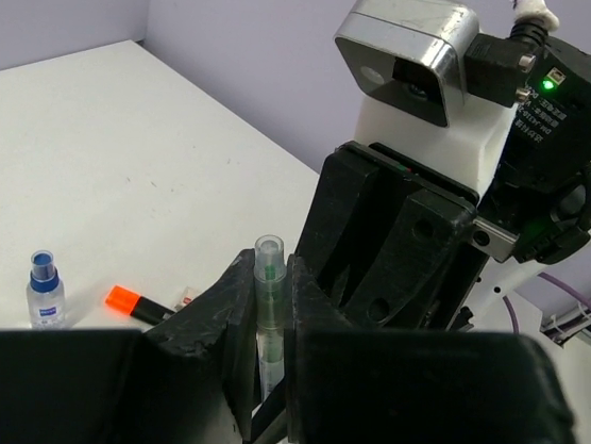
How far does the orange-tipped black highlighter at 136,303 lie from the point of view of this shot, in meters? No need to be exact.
about 0.48 m
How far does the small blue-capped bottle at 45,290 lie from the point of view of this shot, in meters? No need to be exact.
about 0.38 m
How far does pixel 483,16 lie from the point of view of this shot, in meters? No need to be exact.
about 0.58 m
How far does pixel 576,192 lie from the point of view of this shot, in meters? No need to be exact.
about 0.26 m
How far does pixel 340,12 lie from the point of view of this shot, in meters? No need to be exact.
about 0.67 m
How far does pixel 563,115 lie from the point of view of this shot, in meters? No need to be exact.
about 0.18 m
